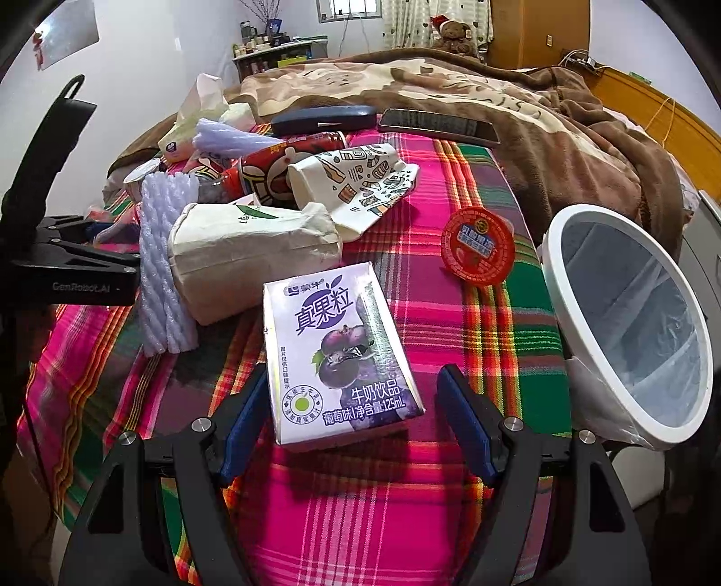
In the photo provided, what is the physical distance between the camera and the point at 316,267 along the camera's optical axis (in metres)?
0.131

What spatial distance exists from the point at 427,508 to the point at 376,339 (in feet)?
0.254

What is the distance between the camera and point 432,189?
216mm

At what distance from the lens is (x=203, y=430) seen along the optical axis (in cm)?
6.8

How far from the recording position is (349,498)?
95 millimetres

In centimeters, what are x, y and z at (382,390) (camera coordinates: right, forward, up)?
(1.0, 8.9, -3.0)

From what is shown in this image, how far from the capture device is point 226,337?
148mm

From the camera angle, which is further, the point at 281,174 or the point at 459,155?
the point at 459,155

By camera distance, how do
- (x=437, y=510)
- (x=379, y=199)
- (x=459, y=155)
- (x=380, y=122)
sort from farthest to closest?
1. (x=380, y=122)
2. (x=459, y=155)
3. (x=379, y=199)
4. (x=437, y=510)

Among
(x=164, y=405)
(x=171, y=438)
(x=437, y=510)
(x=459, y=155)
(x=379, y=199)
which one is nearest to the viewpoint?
(x=171, y=438)

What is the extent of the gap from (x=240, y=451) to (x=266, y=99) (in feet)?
2.912

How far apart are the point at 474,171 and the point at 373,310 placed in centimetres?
21.2

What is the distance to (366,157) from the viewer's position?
0.603 ft

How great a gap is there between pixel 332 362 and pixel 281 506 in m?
0.072

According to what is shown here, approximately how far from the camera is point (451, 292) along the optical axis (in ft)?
0.505

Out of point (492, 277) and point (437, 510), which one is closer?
point (437, 510)

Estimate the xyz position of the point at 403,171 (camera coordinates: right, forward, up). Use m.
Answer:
(0.037, 0.188, 0.095)

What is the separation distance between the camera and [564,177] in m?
0.419

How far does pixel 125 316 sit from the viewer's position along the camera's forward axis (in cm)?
16.6

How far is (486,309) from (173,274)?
0.546 ft

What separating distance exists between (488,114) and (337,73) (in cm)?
81.1

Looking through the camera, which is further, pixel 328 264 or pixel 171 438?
pixel 328 264

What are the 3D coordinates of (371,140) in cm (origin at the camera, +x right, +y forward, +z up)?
(2.0, 28.2, 18.3)
